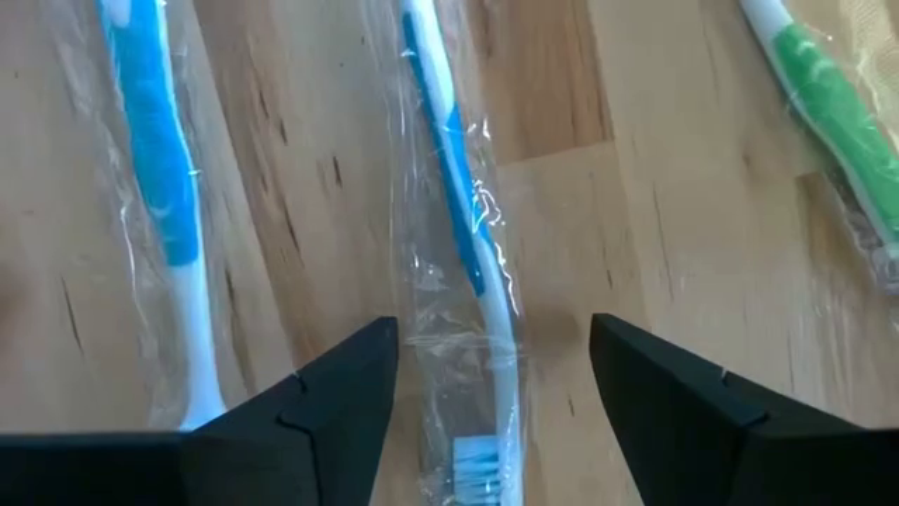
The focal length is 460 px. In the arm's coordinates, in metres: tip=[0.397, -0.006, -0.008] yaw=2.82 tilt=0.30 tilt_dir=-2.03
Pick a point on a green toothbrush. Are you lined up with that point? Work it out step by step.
Green toothbrush: at (825, 99)
Spot straight below the gripper: (502, 329)
Offset right in the picture ≈ 0.071 m
Offset up in the picture ≈ 0.054 m
Picture right, in the arm's axes = (cos(yaw), sin(yaw)) = (cos(2.82), sin(2.82)) = (-0.949, 0.316)
Picture up, in the arm's axes = (-sin(yaw), cos(yaw)) = (-0.316, -0.949)
Move = offset right * picture right + offset up * picture up = 0.071 * (-0.949, 0.316) + 0.054 * (-0.316, -0.949) = (-0.084, -0.029) m
New position = tip + move = (0.397, -0.006) + (-0.084, -0.029) = (0.313, -0.035) m
Length of the move = sqrt((-0.084)^2 + (-0.029)^2) = 0.089 m
Lined up (within 0.02 m)? 0.089 >= 0.02, so no
